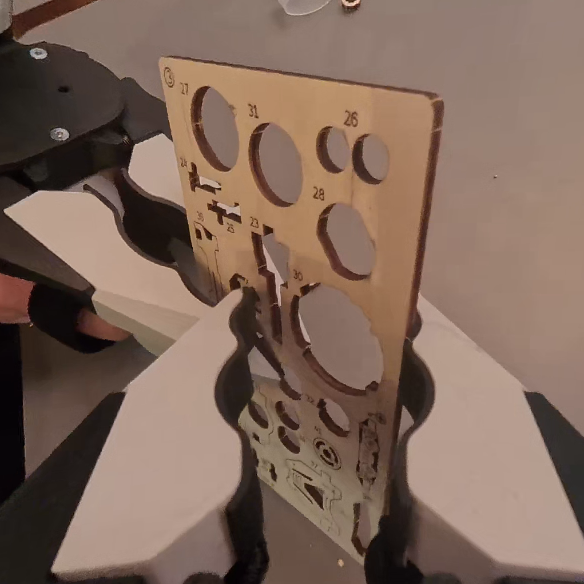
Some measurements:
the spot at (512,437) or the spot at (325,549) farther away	The spot at (325,549)
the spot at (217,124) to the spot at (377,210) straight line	0.238 m
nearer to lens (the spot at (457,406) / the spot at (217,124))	The spot at (457,406)
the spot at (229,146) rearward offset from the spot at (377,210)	0.201 m
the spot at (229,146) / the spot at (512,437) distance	0.266 m
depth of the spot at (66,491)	0.072 m
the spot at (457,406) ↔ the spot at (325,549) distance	0.143 m
